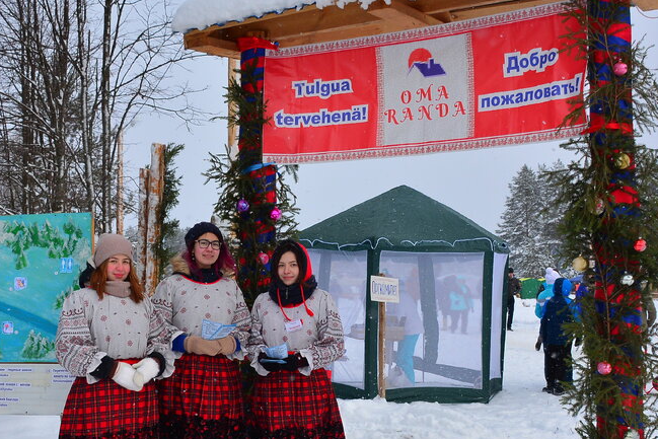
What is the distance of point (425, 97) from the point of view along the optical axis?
5.19 metres

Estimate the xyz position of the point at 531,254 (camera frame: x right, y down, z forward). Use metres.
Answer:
(13.59, 2.45, 50.86)

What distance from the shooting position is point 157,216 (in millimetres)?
6513

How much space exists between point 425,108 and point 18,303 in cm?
302

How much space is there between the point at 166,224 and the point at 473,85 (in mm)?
2938

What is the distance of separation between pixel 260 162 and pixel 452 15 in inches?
64.7

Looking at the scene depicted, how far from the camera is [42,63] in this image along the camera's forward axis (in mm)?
9961

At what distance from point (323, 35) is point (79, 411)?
10.5 feet

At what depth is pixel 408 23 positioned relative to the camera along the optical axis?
5.22 m

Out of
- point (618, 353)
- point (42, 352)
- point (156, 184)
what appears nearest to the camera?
point (618, 353)

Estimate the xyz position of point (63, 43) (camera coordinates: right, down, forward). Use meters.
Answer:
(-3.56, -2.35, 10.00)

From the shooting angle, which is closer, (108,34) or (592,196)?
(592,196)

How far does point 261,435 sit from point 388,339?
21.0 ft

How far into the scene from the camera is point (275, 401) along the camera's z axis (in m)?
4.50

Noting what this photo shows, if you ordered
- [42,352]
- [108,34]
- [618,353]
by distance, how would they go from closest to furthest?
1. [618,353]
2. [42,352]
3. [108,34]

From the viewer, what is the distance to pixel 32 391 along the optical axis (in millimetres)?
4691

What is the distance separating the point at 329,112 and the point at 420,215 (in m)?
6.05

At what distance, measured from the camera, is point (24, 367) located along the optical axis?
15.5ft

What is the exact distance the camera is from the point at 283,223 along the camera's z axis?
5378 millimetres

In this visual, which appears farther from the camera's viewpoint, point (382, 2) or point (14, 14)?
point (14, 14)

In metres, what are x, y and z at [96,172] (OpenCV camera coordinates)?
(-3.37, -0.67, 10.71)

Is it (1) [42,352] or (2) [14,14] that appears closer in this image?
(1) [42,352]

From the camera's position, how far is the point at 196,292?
180 inches
